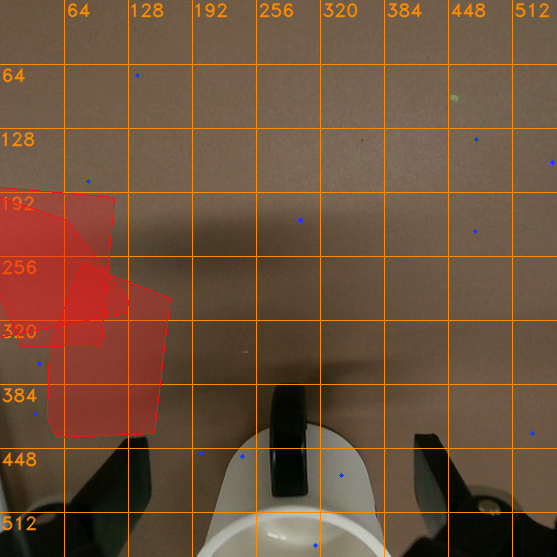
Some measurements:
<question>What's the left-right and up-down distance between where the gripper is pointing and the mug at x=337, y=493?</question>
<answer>0.9 in right, then 1.8 in down</answer>
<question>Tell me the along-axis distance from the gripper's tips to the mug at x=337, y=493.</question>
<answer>1.6 in</answer>
